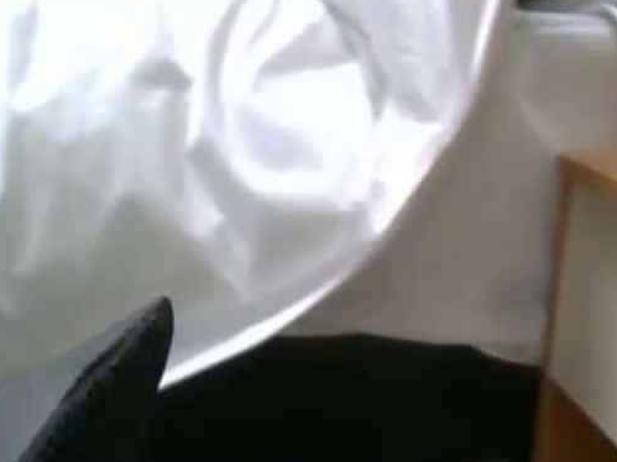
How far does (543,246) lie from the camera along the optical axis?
0.537 metres

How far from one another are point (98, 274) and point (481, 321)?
0.325m

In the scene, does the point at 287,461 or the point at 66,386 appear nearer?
the point at 66,386

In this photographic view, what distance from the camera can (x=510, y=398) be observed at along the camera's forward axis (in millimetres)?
599

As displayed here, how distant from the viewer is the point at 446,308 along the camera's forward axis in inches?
20.62

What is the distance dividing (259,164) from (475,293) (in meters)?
0.227

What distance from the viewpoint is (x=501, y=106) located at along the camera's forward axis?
0.498 meters

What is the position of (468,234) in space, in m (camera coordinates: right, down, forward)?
(0.139, 0.002, 0.513)

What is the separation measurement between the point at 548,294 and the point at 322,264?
0.259 metres

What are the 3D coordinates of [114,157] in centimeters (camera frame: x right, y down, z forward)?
(-12.1, -3.3, 40.2)

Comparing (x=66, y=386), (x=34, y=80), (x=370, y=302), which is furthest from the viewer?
(x=370, y=302)

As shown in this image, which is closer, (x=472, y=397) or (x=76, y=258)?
(x=76, y=258)

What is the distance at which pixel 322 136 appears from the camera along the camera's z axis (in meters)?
0.424

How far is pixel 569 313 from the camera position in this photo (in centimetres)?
51.9

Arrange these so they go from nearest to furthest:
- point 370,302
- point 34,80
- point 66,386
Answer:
1. point 66,386
2. point 34,80
3. point 370,302

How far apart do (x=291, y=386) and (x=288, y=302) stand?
0.127 meters

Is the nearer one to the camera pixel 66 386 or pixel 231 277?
pixel 66 386

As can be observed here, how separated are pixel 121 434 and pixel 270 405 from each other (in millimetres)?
437

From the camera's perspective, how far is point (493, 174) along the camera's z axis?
50.7cm

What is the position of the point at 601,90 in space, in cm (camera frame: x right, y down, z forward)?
(26.0, -9.4, 51.6)

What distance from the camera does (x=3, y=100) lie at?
0.393 m

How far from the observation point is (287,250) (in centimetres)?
41.6

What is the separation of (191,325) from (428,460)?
1.002ft
